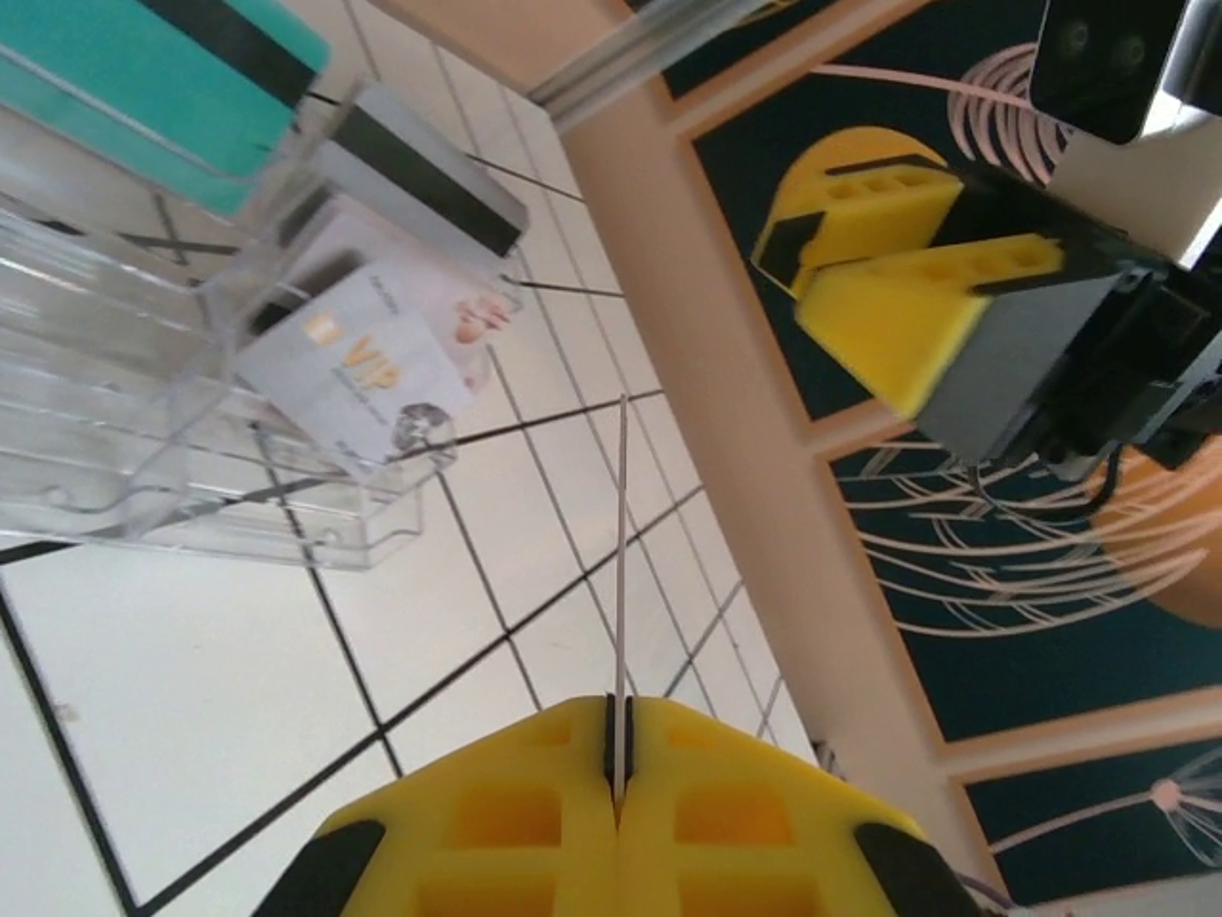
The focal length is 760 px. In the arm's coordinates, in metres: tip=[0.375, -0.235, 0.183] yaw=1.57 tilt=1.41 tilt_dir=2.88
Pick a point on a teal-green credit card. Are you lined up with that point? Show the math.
Teal-green credit card: pixel (142, 86)
Spot straight below the gripper: left of the picture
Gap right in the picture ≈ -0.087 m (measured in the arm's xy plane; from this camera angle, the point appears right of the landing spot)
Gap up in the picture ≈ 0.146 m
Picture right, in the arm's axes = (cos(yaw), sin(yaw)) = (cos(1.57), sin(1.57)) = (0.001, 1.000)
Picture up, in the arm's axes = (-sin(yaw), cos(yaw)) = (-1.000, 0.001)
Move = gap right × picture right + gap up × picture up = -0.087 × (0.001, 1.000) + 0.146 × (-1.000, 0.001) = (-0.146, -0.087) m
Target = tip + move = (0.375, -0.235) + (-0.146, -0.087) = (0.229, -0.322) m
Length of the move = √((-0.146)² + (-0.087)²) = 0.170 m
Lined up (within 0.02 m)? 0.170 ≥ 0.02, so no
